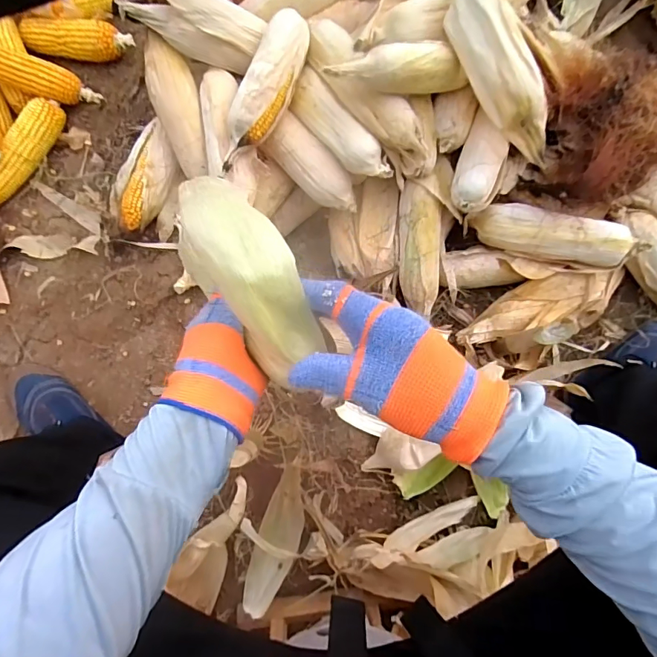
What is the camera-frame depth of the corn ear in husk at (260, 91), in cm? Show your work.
Edge pixels: (298, 12), (223, 173)
Physical span across the view ≈ 24.2 cm
Span in pixels = √((298 - 223)² + (173 - 12)²) = 178 px
Focal length ≈ 440 px
Depth = focal length × physical span / span in pixels = 440 × 24.2 / 178 = 59.8 cm
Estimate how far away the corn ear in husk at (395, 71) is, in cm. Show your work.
Edge pixels: (322, 70), (459, 63)
Physical span across the view ≈ 17.5 cm
Span in pixels = √((459 - 322)² + (70 - 63)²) = 137 px
Depth = focal length × physical span / span in pixels = 440 × 17.5 / 137 = 56.2 cm
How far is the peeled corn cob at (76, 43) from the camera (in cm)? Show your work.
Edge pixels: (20, 35), (135, 43)
Physical span across the view ≈ 19.2 cm
Span in pixels = √((135 - 20)² + (43 - 35)²) = 115 px
Depth = focal length × physical span / span in pixels = 440 × 19.2 / 115 = 73.5 cm
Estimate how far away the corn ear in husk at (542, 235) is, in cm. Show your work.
Edge pixels: (470, 219), (630, 251)
Physical span across the view ≈ 23.7 cm
Span in pixels = √((630 - 470)² + (251 - 219)²) = 163 px
Depth = focal length × physical span / span in pixels = 440 × 23.7 / 163 = 64.0 cm
